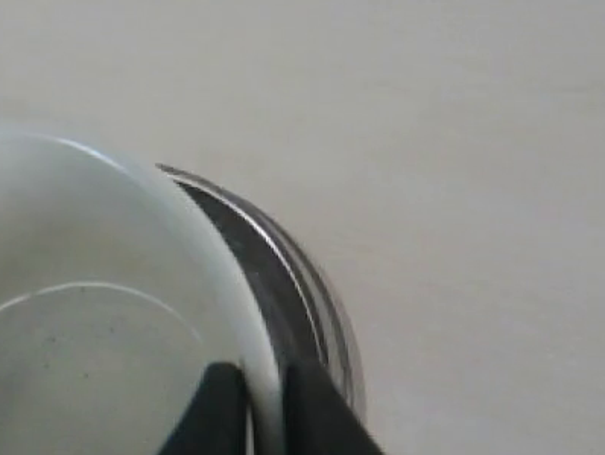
So how far away from us is the point at 405,203 in this picture? (Unit: cm) Roughly is fine.
28 centimetres.
Please tell me the depth of the point at 502,250 as seen from the camera. (Unit: cm) Roughly is fine.
26 centimetres.
Which is the far one, the point at 490,76 or the point at 231,8?
The point at 231,8.
Estimate the distance from the camera to the point at 546,288. (Unit: cm) Roughly is fine.
26 centimetres.
Give the depth of the point at 294,241 relative to the camera. (Unit: cm) Roughly is fine.
29 centimetres.
